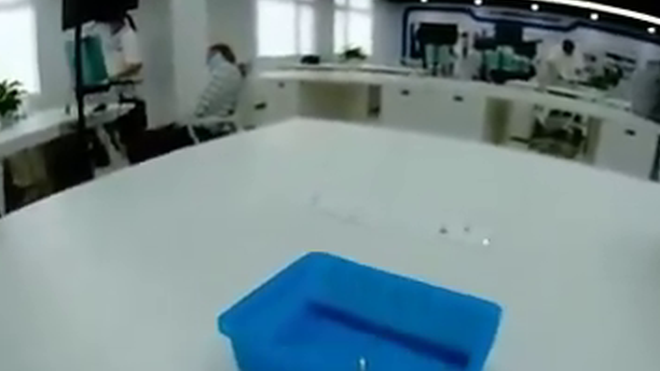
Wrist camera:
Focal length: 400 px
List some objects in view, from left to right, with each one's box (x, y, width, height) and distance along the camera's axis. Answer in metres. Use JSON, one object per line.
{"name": "office chair", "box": [186, 78, 66, 66], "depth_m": 2.143}
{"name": "black monitor", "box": [416, 22, 43, 25], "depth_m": 4.980}
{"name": "black monitor", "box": [494, 21, 30, 27], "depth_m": 4.519}
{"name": "office chair", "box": [528, 106, 61, 54], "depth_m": 3.683}

